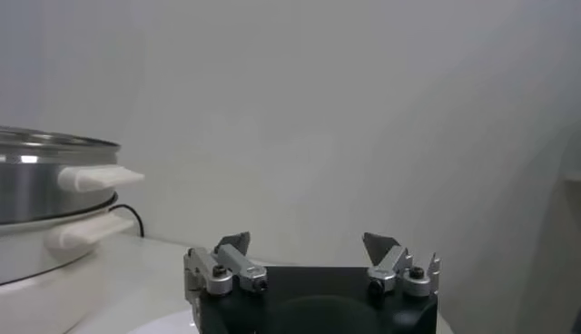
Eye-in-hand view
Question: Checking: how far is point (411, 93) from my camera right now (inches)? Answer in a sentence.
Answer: The camera is separated from point (411, 93) by 23.6 inches.

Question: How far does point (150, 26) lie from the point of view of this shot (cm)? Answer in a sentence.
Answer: Point (150, 26) sits 65.7 centimetres from the camera.

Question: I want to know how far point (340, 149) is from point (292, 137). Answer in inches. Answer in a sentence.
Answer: The Euclidean distance from point (340, 149) to point (292, 137) measures 4.1 inches.

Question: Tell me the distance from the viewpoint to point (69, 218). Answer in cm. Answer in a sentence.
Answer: In this image, the depth of point (69, 218) is roughly 30.2 centimetres.

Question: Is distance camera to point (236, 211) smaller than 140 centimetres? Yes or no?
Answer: yes

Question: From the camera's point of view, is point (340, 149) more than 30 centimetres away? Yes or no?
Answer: yes

